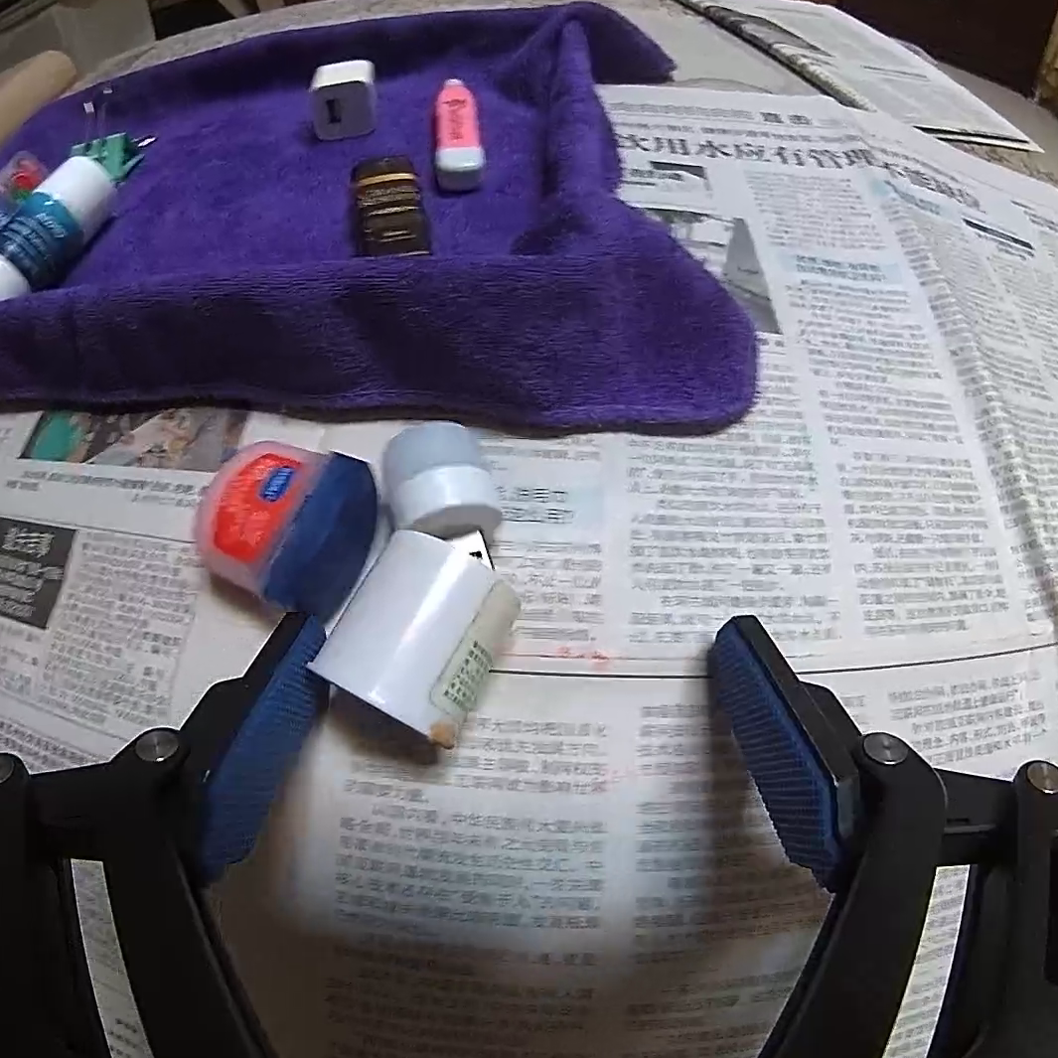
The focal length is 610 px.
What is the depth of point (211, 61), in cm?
24.6
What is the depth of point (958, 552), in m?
0.127
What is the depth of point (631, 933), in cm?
8.9
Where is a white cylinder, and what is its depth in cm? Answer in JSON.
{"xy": [417, 638], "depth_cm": 9.7}
